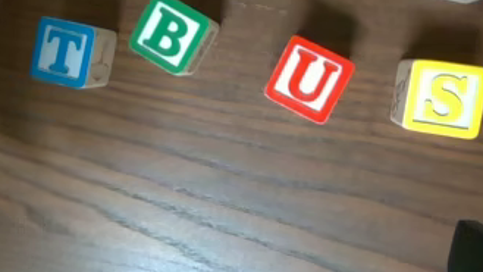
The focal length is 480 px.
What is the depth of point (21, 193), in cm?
27.6
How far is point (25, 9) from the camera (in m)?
0.27
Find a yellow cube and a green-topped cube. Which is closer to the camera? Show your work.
Yellow cube: pixel (439, 99), depth ~ 19.7 cm
Green-topped cube: pixel (175, 33), depth ~ 21.9 cm
Compare the depths: 19.7 < 21.9
Answer: yellow cube
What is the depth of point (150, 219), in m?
0.26
